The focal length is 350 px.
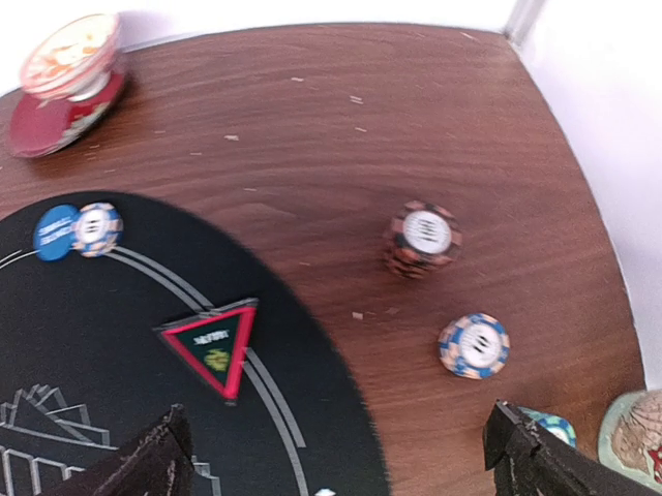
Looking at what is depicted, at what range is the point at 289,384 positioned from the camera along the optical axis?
7.97 inches

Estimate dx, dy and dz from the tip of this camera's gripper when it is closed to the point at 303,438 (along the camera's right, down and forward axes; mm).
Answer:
(-21, 63, 99)

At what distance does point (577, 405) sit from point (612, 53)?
0.347 m

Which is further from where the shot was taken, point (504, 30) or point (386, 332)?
point (504, 30)

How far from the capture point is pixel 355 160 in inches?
10.52

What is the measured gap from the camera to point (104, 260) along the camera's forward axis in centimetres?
22.2

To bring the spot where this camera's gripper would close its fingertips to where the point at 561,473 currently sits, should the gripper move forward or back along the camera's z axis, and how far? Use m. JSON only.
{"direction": "back", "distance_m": 0.038}

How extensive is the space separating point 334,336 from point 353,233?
0.073 meters

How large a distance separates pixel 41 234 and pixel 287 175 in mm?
217

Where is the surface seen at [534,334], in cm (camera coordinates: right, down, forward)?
(14.5, 6.5, 22.4)

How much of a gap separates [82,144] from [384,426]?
0.348 meters

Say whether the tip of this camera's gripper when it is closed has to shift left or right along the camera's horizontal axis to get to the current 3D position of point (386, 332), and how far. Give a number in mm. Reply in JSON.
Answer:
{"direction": "right", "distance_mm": 31}

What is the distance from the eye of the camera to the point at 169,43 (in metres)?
0.317

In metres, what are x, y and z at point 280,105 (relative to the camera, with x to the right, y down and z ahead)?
(-0.048, -0.121, 0.285)

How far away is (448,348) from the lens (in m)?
0.203

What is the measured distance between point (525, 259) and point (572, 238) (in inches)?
2.35

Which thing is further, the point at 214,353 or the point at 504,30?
the point at 504,30

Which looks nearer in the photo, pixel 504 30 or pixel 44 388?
pixel 44 388

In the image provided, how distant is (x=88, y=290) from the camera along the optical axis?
213 mm

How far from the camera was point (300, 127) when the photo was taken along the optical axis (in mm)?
277

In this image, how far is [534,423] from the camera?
74mm

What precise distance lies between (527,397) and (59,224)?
1.255 feet

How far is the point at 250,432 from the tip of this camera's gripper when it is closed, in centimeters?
12.7

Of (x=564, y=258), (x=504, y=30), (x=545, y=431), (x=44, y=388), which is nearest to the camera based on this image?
(x=545, y=431)

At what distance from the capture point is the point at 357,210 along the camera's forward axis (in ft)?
0.824

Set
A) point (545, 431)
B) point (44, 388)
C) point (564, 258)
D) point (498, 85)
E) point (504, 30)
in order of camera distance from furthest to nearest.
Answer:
point (504, 30) → point (498, 85) → point (564, 258) → point (44, 388) → point (545, 431)

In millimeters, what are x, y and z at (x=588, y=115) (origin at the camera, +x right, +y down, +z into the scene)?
(293, -152, 316)
